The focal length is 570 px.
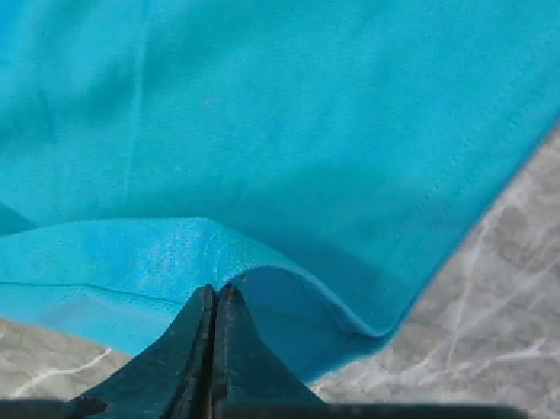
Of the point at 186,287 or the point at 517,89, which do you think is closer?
the point at 186,287

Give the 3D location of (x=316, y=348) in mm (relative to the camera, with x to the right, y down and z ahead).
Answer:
(13, 52, 215)

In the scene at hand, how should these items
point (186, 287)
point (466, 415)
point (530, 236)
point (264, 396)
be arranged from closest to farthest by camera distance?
1. point (466, 415)
2. point (264, 396)
3. point (186, 287)
4. point (530, 236)

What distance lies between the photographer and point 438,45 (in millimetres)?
202

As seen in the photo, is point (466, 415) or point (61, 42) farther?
point (61, 42)

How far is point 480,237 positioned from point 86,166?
157 millimetres

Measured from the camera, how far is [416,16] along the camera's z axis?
7.91 inches

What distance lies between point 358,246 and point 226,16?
3.86 inches

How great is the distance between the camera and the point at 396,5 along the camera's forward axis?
201 mm

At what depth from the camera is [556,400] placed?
23.0 centimetres

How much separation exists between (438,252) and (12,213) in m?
0.175

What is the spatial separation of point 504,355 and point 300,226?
0.095 meters

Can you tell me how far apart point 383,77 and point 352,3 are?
2.8 centimetres

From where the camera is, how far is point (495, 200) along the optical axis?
0.213 m

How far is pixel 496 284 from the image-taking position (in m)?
0.222

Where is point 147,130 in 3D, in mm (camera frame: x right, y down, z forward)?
(-52, -31, 222)

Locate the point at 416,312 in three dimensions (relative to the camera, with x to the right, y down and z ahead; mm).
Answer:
(54, 41, 228)

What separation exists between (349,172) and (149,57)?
3.41 inches

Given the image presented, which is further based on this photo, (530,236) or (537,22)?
(530,236)

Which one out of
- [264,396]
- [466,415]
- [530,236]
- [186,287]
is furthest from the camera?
[530,236]

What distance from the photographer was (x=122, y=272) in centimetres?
18.2

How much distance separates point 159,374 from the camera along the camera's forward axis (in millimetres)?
87

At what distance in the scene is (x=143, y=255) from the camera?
0.181m
